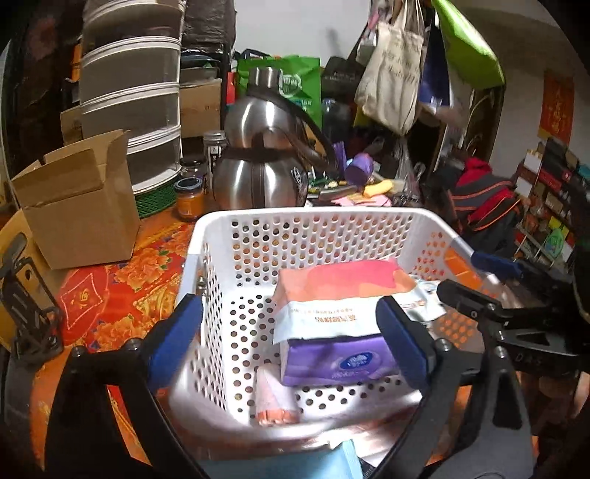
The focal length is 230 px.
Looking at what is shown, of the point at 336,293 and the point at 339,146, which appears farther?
the point at 339,146

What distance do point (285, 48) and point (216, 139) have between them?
991 millimetres

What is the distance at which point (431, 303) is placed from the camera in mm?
171

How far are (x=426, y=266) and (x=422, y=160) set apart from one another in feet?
2.472

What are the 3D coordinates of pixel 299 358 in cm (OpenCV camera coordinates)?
(0.8, 9.4, 15.1)

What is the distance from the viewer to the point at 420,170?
2.622 ft

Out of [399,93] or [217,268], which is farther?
[399,93]

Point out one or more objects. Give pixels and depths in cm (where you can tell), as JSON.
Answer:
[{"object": "steel kettle", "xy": [258, 161], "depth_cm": 32.3}, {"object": "open cardboard box", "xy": [77, 205]}, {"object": "small pink roll", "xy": [274, 401], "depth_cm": 14.9}, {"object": "purple tissue pack", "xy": [331, 363], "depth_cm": 15.5}, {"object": "white perforated basket", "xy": [221, 258], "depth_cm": 25.0}]

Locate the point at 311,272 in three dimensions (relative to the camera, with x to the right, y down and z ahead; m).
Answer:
(0.021, 0.038, 0.211)

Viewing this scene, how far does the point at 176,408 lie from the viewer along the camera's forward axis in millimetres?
80

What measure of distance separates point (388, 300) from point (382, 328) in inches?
0.58

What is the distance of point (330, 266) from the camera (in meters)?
0.221

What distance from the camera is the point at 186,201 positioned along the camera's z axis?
1.309 feet

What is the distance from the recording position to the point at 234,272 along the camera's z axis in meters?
0.275

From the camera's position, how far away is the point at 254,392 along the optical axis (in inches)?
7.26

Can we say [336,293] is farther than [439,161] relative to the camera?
No

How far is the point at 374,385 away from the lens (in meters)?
0.192
